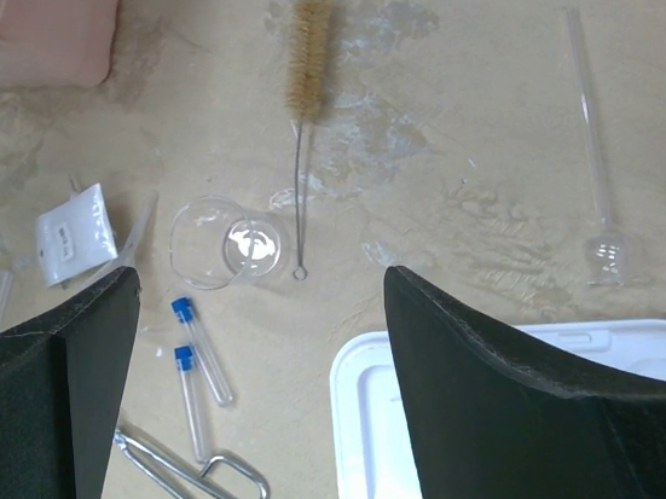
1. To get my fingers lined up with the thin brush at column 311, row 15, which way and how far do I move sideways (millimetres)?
It comes to 33 millimetres to the right.
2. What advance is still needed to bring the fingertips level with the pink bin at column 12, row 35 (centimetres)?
The pink bin at column 12, row 35 is 21.5 centimetres ahead.
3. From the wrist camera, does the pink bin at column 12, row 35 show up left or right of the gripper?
Left for the pink bin at column 12, row 35.
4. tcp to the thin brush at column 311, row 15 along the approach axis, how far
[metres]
Approximately 0.256 metres.
